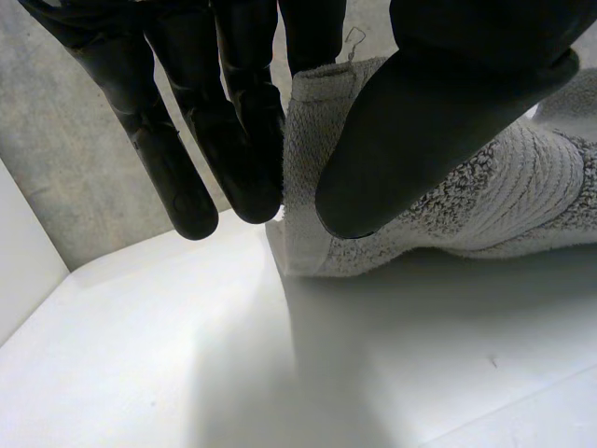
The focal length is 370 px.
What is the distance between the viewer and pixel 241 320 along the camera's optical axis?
309 millimetres

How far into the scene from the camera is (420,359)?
210 mm

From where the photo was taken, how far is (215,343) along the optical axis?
28.9cm

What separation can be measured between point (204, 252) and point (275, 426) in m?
0.318

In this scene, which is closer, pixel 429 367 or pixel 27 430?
pixel 429 367

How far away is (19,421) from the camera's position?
10.92 inches

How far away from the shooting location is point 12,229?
52.0cm

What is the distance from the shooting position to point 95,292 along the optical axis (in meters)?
0.475

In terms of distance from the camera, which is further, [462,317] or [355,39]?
[355,39]

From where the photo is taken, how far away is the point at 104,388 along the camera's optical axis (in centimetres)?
27.8

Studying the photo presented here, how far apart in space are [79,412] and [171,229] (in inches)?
16.06

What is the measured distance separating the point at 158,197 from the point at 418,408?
55.5 cm

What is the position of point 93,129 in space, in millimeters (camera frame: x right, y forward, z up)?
(-325, 575, 155)

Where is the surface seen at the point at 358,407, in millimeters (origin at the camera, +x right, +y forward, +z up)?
(31, 193, -95)

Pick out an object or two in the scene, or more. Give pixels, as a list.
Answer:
- towel (485,196)

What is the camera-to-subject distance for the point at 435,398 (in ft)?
0.605

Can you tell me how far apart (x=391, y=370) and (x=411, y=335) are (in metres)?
0.031

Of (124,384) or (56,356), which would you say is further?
(56,356)
